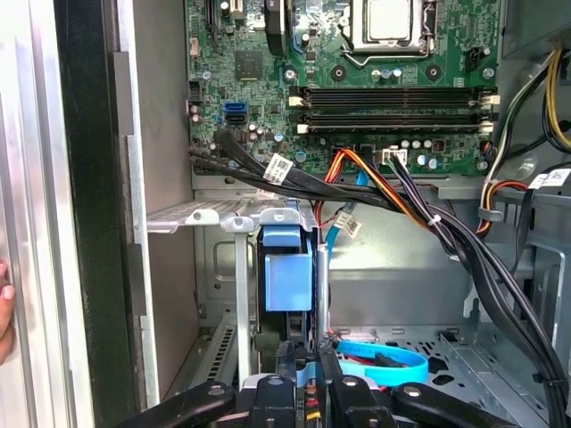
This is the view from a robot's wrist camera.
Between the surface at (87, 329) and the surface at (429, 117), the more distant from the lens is the surface at (429, 117).
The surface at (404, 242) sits 31.8 centimetres from the camera.
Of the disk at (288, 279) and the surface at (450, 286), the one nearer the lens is the disk at (288, 279).
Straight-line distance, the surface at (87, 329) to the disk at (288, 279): 8.7 centimetres.
